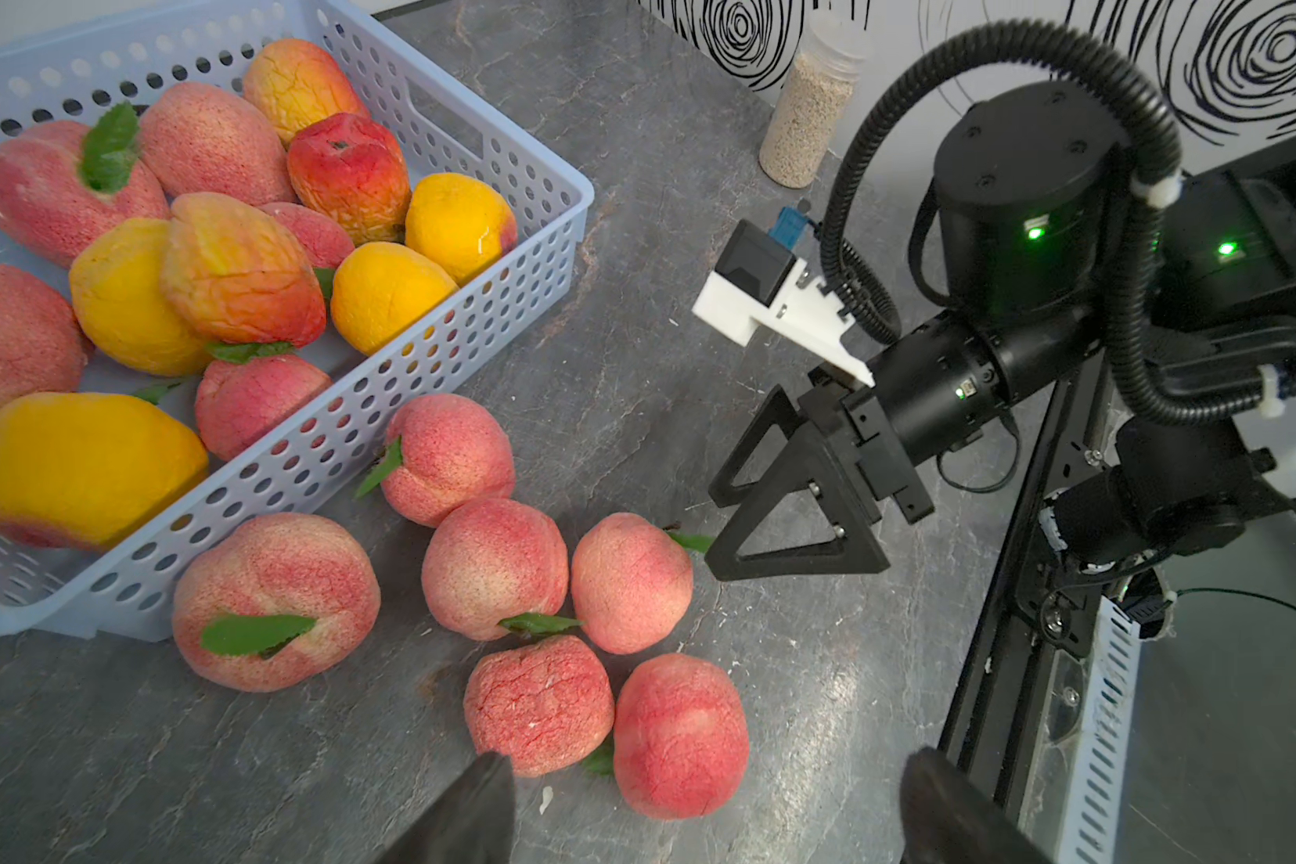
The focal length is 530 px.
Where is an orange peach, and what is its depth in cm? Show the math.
Position in the image: (239, 279)
Edges: (236, 343), (258, 209)
Size in pixels = √((258 − 236)² + (343 − 209)²) = 136 px
Actual size ≈ 6.2 cm
Depth = focal length × actual size ÷ size in pixels = 530 × 6.2 ÷ 136 = 24.2 cm
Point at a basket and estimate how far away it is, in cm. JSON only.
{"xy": [160, 44], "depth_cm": 31.5}
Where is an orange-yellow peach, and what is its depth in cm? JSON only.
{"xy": [297, 86], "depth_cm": 34.0}
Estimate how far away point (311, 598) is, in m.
0.228
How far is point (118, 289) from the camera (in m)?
0.256
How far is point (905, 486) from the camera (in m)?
0.233
